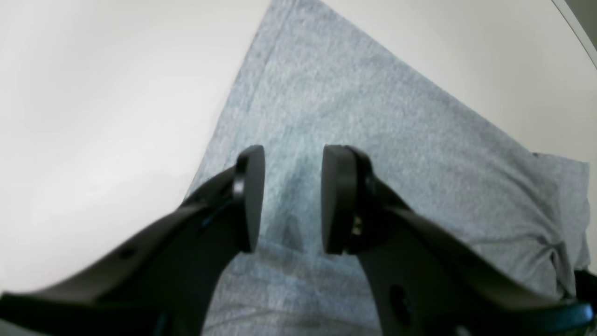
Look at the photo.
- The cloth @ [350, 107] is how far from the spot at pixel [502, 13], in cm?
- Approx. 26.9 centimeters
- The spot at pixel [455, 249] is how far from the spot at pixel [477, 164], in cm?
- Approx. 29.0 centimeters
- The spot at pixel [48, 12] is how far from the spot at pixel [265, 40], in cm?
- Approx. 15.7 centimeters
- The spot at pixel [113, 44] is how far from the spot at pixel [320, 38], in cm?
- Approx. 17.0 centimeters
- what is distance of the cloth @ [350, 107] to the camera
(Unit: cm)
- Approx. 24.8 centimeters
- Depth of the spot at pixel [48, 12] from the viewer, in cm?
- Approx. 17.6 centimeters
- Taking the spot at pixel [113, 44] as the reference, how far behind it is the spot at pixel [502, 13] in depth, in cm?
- Approx. 13.8 centimeters
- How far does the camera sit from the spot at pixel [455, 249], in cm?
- Approx. 6.2 centimeters
